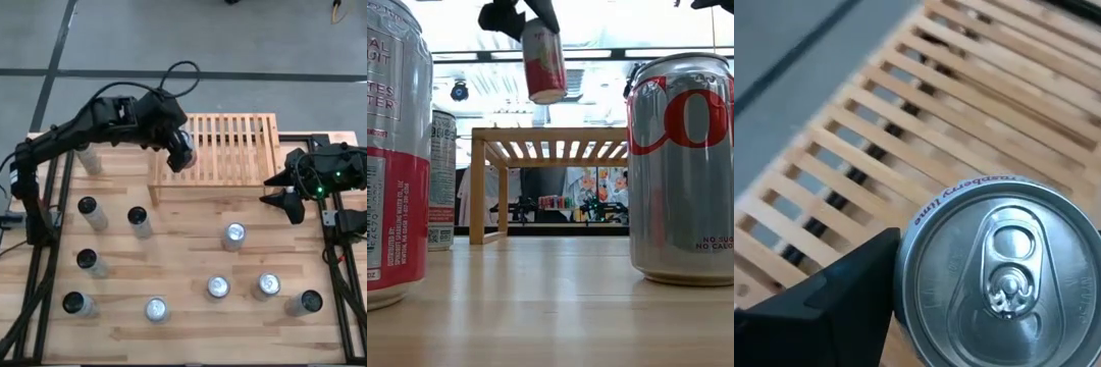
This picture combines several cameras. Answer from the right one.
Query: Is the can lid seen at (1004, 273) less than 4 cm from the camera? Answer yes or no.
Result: No
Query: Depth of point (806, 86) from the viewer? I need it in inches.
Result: It's 64.3 in away.
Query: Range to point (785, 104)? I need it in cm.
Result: About 160.8 cm from the camera.
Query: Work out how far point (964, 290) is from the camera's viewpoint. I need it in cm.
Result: Depth: 8.4 cm.
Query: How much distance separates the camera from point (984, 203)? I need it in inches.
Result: Point (984, 203) sits about 3.5 in away.
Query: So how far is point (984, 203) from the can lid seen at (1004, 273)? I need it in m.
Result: 0.020 m
